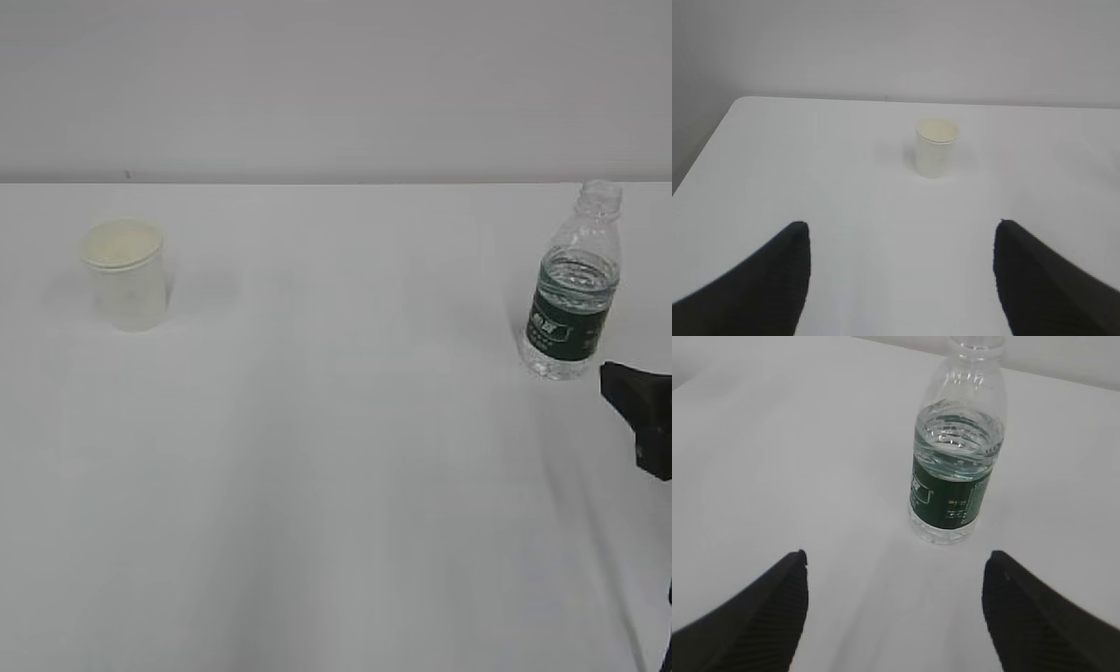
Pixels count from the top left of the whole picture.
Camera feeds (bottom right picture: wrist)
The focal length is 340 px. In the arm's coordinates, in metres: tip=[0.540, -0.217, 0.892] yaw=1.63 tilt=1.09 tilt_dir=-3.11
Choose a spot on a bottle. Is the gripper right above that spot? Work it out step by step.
Bottle: pixel (956, 469)
Where the gripper would land: (882, 656)
Error right in the image ≈ 0.045 m
Error up in the image ≈ 0.093 m
Image right, in the arm's axes = (cos(yaw), sin(yaw)) = (cos(1.63), sin(1.63)) = (-0.059, 0.998)
Image up, in the arm's axes = (-sin(yaw), cos(yaw)) = (-0.998, -0.059)
Move = error right × image right + error up × image up = 0.045 × (-0.059, 0.998) + 0.093 × (-0.998, -0.059) = (-0.095, 0.039) m
Target = tip + move = (0.540, -0.217) + (-0.095, 0.039) = (0.445, -0.178) m
Distance to move = √((-0.095)² + 0.039²) = 0.103 m
Lined up (within 0.02 m)? 0.103 ≥ 0.02, so no
